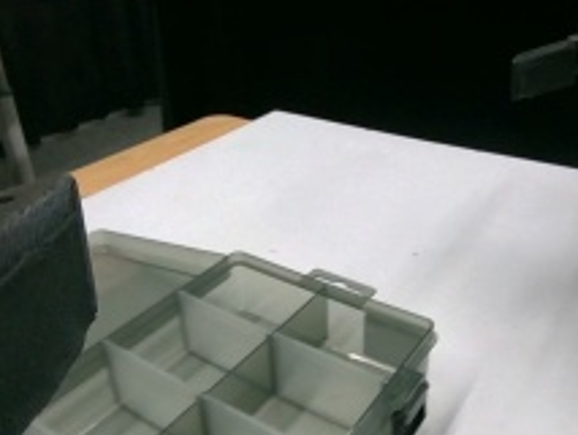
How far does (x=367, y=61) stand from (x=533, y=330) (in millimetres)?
881

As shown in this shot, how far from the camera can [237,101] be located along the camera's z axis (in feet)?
4.919

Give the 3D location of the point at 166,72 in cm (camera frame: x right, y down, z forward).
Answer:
(-32.8, -39.6, 163.7)

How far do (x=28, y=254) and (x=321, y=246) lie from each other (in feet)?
1.215

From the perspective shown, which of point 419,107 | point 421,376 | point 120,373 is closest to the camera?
point 421,376

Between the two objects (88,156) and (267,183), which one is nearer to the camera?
(267,183)

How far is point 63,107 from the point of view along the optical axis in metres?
2.706

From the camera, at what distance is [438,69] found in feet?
3.364

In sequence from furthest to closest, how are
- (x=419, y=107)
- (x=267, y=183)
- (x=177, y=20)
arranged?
(x=177, y=20), (x=419, y=107), (x=267, y=183)

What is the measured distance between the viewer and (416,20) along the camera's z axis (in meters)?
1.028

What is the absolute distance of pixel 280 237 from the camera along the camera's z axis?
0.453 meters

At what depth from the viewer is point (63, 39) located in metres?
2.628

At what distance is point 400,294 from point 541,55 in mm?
169

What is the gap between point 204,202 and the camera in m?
0.513

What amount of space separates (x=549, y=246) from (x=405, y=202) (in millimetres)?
124

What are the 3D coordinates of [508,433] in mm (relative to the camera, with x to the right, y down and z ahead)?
(106, 104, 276)

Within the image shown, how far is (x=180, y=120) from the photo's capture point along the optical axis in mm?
1690

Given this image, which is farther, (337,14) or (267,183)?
(337,14)

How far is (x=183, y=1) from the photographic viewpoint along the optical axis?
1509mm

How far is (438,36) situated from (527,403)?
83.3 cm

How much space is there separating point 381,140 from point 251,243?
25.2 cm

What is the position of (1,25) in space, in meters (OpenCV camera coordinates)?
(-1.121, -0.751, 2.399)

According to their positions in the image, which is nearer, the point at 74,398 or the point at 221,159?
the point at 74,398
